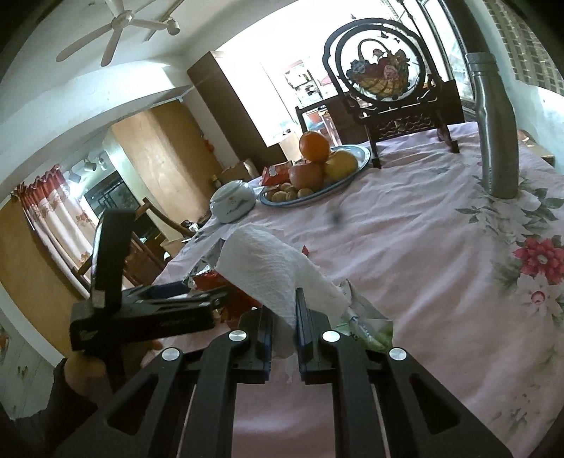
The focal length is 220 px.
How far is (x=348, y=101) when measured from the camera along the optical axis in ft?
1.39

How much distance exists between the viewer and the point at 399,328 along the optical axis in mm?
169

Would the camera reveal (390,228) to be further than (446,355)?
Yes

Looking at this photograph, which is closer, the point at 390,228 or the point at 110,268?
the point at 110,268

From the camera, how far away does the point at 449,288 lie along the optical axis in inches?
6.55

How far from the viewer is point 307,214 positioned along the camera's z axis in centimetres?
42.7

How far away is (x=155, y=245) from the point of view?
300.7 cm

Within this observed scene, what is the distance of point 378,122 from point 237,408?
59.1 centimetres

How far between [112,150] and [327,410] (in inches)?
97.52

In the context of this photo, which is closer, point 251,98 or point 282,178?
point 282,178

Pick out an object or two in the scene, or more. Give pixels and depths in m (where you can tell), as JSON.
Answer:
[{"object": "fruit plate", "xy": [362, 160], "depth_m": 0.475}, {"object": "green packet", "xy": [373, 328]}]

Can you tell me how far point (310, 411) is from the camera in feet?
0.48

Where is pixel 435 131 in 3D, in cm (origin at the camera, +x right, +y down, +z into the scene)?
(43.9, -31.2, 45.2)

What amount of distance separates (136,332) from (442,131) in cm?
63.4

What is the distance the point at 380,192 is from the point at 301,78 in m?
5.20

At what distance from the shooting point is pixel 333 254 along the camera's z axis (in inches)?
11.84

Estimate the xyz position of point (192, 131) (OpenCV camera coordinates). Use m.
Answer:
(-1.098, -1.321, 2.249)

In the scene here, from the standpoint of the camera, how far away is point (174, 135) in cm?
201.3
